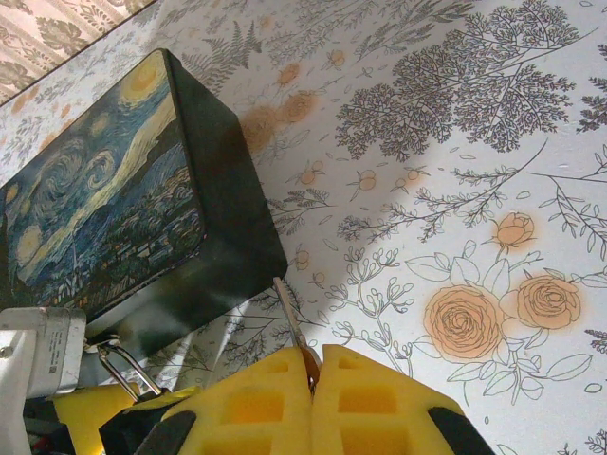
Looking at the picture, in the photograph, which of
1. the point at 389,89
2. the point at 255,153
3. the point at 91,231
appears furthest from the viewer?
the point at 255,153

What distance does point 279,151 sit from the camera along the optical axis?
29.6 cm

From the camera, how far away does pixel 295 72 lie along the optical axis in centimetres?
31.6

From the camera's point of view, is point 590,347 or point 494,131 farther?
point 494,131

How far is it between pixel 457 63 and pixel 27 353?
0.296 meters

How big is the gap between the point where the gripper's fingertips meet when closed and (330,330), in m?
0.140

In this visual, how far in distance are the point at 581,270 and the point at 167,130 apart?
241mm

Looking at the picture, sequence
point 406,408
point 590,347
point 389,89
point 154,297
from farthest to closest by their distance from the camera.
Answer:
point 389,89, point 154,297, point 590,347, point 406,408

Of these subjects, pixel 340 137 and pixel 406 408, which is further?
pixel 340 137

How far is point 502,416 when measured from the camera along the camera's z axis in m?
0.175

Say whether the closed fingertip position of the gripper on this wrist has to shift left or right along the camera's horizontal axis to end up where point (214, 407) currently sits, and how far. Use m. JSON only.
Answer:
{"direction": "left", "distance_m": 0.017}

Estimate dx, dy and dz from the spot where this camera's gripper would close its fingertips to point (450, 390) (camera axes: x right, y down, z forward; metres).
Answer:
(0.073, 0.048, 0.095)

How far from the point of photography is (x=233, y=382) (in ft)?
0.242

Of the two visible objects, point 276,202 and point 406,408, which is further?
point 276,202

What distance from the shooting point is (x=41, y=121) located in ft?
1.780

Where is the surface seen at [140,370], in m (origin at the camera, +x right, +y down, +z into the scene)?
(-0.109, 0.094, 0.241)

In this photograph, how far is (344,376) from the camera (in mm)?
75

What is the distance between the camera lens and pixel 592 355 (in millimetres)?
166

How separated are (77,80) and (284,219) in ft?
1.484

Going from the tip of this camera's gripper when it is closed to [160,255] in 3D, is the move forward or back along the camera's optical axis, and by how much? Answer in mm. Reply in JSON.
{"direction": "forward", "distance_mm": 102}

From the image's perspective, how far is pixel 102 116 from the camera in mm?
275

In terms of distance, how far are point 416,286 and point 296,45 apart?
236 millimetres

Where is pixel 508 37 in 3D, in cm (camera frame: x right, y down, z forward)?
(12.9, -12.1, 23.3)

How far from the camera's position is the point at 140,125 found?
24.6 cm

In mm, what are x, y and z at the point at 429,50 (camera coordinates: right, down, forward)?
(86, -124, 258)

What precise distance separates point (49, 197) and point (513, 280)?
0.316 m

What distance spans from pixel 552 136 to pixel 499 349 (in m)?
0.119
